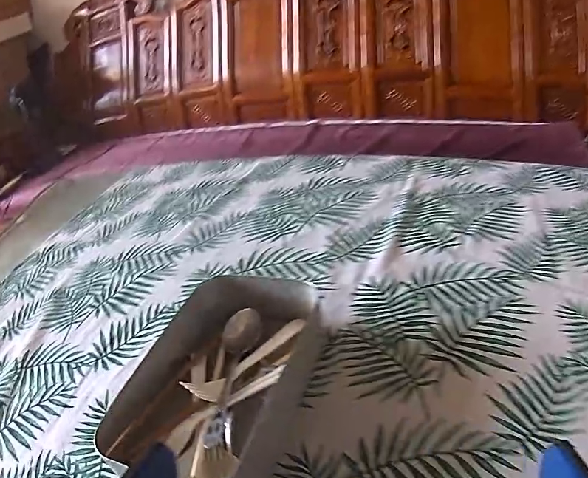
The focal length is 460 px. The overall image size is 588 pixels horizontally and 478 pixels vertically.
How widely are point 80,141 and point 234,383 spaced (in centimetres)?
185.5

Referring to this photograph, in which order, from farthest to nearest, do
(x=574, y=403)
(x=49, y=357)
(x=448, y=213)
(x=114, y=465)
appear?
(x=448, y=213), (x=49, y=357), (x=574, y=403), (x=114, y=465)

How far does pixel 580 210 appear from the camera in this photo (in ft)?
1.75

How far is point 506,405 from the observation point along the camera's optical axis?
0.31 m

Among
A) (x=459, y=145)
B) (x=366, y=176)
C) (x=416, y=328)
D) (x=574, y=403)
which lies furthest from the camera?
(x=459, y=145)

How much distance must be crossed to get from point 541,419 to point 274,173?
58.5 centimetres

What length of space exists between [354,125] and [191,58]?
27.43 inches

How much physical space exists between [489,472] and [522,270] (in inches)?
9.97

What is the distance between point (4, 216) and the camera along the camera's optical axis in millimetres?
1384

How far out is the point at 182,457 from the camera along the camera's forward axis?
0.955ft

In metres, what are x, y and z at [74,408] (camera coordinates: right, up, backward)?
(-0.222, -0.154, -0.389)

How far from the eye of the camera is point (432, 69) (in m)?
1.26

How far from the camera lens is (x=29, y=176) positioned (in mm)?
1603

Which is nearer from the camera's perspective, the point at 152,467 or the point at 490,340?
the point at 152,467

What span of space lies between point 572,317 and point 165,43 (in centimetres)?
165.8

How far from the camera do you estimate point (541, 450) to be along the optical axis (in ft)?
0.87

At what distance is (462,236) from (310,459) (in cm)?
33.2

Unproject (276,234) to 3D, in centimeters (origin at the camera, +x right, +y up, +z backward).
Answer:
(-2.2, 0.6, -59.0)

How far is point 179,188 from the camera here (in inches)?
31.86

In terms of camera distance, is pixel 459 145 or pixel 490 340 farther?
pixel 459 145

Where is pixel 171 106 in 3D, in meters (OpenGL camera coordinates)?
(-0.472, 0.514, -1.646)

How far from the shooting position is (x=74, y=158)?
5.517ft

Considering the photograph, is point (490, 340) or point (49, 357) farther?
point (49, 357)
